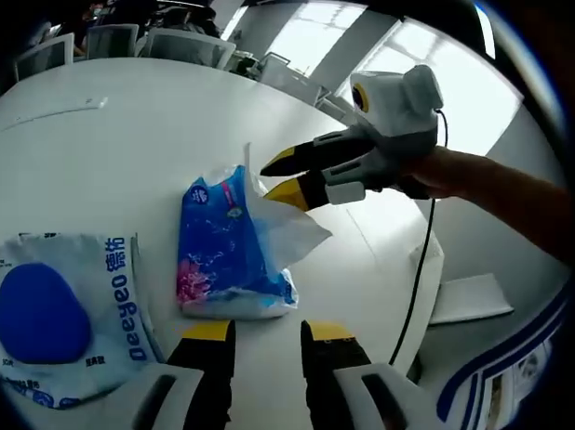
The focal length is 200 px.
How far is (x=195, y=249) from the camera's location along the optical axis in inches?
5.63

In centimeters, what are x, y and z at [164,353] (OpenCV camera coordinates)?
(-9.0, 10.0, 9.6)

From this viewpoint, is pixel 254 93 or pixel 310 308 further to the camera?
pixel 254 93

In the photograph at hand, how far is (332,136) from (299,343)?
21.5 centimetres

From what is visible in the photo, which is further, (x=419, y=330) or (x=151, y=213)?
(x=419, y=330)

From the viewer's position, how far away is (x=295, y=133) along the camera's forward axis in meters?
0.483

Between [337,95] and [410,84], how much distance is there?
2667mm

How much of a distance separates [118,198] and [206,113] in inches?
10.38

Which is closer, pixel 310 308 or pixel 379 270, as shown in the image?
pixel 310 308

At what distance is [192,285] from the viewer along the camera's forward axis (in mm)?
128

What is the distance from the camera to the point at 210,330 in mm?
80

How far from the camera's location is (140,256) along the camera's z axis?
0.435 feet

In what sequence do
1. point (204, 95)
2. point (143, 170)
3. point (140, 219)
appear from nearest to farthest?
point (140, 219), point (143, 170), point (204, 95)

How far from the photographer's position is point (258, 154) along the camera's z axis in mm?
323

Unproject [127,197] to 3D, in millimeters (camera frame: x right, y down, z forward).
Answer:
(-166, -22, 156)

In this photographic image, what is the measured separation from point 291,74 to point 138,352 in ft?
4.619

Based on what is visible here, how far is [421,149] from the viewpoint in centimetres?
13.3

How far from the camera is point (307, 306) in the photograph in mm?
192

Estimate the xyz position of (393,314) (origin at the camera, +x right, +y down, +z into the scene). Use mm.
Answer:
(175, 157, 257)

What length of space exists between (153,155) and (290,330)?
0.865 ft

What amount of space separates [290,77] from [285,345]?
1.358 metres

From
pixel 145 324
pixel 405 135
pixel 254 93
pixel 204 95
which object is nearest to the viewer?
pixel 145 324

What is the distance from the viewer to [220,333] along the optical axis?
0.078m
